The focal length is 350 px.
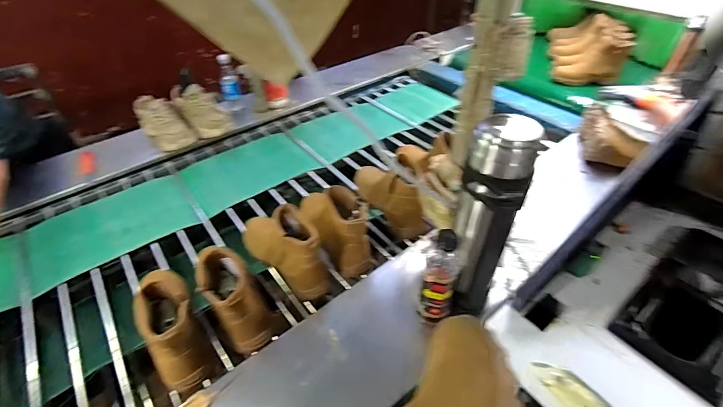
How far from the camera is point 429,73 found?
1.679 meters

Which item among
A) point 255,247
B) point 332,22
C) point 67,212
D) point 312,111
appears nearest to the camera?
point 332,22

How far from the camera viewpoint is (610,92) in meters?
1.132

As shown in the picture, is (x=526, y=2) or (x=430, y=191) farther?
(x=526, y=2)

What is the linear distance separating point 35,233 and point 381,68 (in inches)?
56.27

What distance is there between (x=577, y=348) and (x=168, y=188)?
1120 mm

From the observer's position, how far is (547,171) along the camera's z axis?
1.165 m

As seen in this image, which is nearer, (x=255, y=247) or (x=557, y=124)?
(x=255, y=247)

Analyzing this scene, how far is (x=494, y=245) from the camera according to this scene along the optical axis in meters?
0.613

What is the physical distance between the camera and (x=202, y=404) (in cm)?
60.9

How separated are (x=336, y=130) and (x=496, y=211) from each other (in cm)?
94.8

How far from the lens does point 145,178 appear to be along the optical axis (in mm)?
1118

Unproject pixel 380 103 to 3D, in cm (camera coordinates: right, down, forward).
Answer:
(8.1, -43.2, 154.0)

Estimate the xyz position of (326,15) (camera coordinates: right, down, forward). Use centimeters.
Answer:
(-3.3, -17.6, 33.1)

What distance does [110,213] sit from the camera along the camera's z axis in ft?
3.296

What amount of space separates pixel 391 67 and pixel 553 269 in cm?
137.9

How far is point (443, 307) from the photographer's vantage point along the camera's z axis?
691 millimetres

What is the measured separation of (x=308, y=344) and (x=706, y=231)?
811 millimetres

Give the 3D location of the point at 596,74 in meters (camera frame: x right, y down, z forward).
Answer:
(1.007, -0.551, 1.519)

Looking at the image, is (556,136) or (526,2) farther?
(526,2)

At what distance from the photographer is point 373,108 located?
152.7 cm

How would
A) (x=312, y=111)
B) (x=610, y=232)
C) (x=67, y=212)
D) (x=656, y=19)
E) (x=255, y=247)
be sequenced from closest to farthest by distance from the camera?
1. (x=610, y=232)
2. (x=255, y=247)
3. (x=67, y=212)
4. (x=312, y=111)
5. (x=656, y=19)

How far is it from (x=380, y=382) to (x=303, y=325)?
0.185 metres
